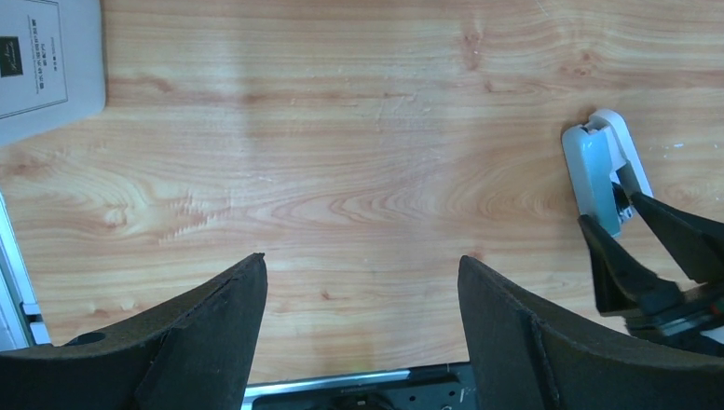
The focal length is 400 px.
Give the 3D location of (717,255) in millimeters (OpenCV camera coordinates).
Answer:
(227, 33, 253)

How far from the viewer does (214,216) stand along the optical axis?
299 millimetres

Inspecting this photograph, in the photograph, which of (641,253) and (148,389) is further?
(641,253)

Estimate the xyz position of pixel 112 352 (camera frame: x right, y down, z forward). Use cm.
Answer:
(-3.8, 2.2, 6.0)

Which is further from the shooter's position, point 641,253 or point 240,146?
point 641,253

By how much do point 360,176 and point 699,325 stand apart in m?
0.23

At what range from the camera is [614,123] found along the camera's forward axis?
0.983 feet

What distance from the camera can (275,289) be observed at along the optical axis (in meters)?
0.33

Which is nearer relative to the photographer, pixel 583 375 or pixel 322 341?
pixel 583 375

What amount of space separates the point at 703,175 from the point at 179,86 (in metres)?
0.44

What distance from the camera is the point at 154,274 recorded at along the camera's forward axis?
308 millimetres

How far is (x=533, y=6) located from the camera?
0.925ft

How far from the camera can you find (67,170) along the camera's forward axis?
27.2 centimetres

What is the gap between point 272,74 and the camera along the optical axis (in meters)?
0.27

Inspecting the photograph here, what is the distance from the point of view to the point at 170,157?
279 mm

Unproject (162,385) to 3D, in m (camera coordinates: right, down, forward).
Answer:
(-0.036, 0.032, 0.071)

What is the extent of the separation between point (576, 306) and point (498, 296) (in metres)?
0.34

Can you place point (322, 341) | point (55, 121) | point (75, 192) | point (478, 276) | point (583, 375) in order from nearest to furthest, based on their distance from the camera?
1. point (583, 375)
2. point (478, 276)
3. point (55, 121)
4. point (75, 192)
5. point (322, 341)

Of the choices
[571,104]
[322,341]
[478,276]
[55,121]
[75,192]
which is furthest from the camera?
[322,341]

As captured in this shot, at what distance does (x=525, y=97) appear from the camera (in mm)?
304

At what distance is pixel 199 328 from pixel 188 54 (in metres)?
0.22

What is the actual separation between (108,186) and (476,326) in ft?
0.88

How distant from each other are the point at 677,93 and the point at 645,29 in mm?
65
